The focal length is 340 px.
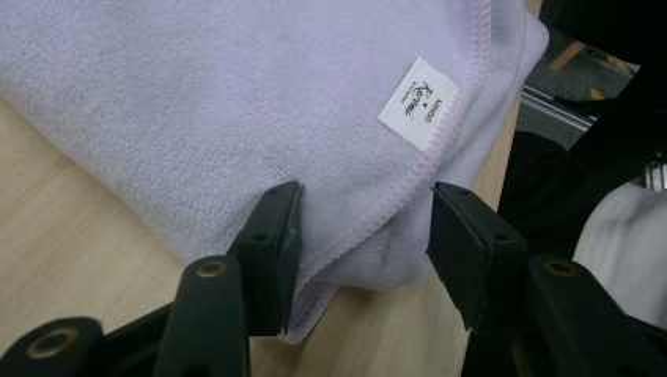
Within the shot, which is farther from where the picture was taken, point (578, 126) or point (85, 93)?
point (578, 126)

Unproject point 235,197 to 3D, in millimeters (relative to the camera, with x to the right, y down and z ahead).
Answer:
(-26, 2, 91)

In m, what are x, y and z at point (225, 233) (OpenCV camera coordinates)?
(-0.028, 0.012, 0.089)

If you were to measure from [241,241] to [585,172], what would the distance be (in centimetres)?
26.2

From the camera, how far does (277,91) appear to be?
0.335ft

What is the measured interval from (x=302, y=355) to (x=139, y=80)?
3.77 inches

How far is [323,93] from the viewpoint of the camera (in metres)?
0.103

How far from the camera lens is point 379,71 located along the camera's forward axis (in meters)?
0.111

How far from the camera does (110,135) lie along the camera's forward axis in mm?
106

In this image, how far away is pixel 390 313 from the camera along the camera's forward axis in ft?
0.383

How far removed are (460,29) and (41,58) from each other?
0.487ft

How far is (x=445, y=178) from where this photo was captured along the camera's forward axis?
0.108 meters

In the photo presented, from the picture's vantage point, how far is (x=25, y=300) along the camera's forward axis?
0.319 feet

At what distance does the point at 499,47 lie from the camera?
0.446ft

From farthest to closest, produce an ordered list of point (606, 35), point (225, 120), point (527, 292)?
point (606, 35)
point (225, 120)
point (527, 292)

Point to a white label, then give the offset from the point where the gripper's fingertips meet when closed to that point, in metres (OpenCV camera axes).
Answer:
(417, 102), offset (0.016, -0.034, -0.008)

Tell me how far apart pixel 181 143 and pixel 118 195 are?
34 millimetres
